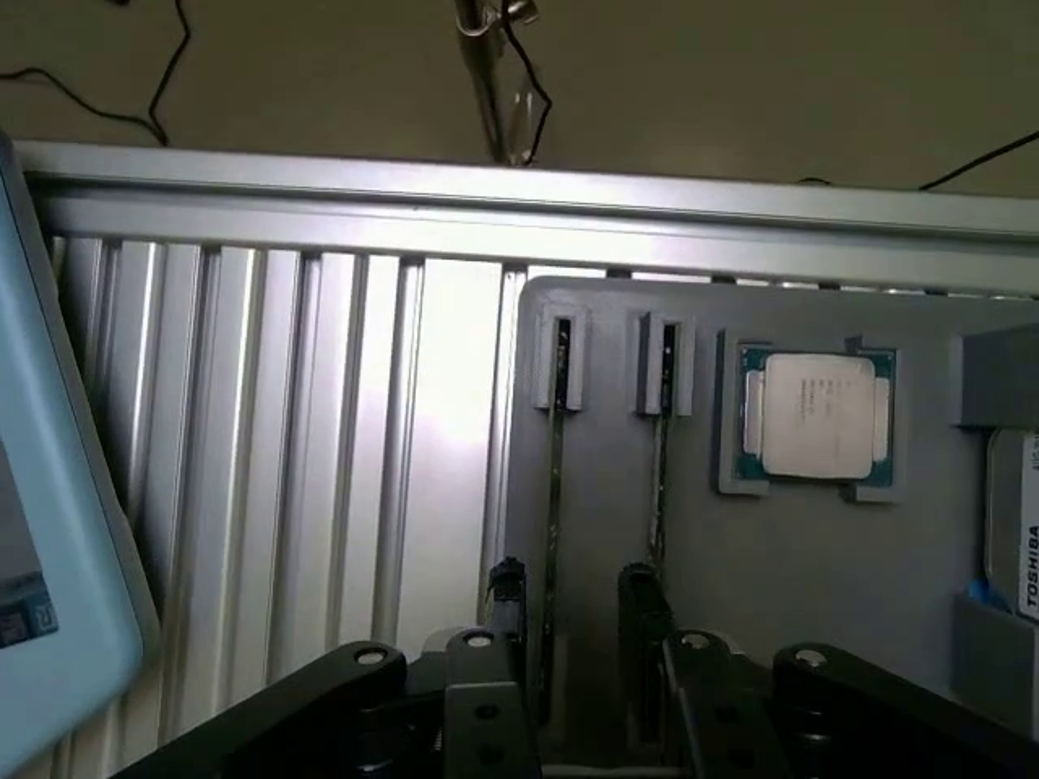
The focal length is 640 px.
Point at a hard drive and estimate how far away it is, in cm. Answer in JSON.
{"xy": [1013, 542], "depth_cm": 20.5}
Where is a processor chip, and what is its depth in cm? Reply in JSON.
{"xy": [817, 416], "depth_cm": 21.6}
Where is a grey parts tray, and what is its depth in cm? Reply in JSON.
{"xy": [616, 486], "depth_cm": 23.1}
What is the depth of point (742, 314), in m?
0.232
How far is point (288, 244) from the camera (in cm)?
24.3
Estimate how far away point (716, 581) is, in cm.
22.8
